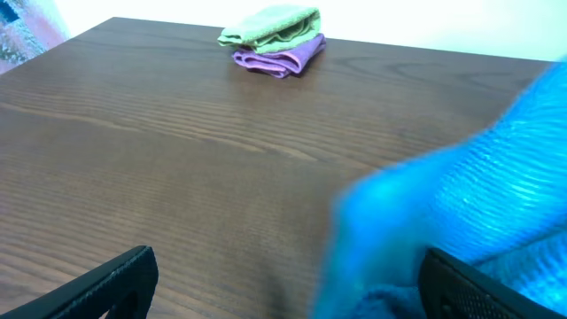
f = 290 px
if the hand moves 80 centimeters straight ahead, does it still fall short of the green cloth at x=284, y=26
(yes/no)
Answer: no
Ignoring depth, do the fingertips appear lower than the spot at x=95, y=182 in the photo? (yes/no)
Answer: yes
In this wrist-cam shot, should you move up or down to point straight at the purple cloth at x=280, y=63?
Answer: up
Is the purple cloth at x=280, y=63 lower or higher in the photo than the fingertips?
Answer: higher
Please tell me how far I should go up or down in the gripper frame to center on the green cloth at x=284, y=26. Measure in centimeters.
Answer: up 6.3 centimeters
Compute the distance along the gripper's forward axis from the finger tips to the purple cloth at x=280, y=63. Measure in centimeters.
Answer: approx. 38.8 centimeters
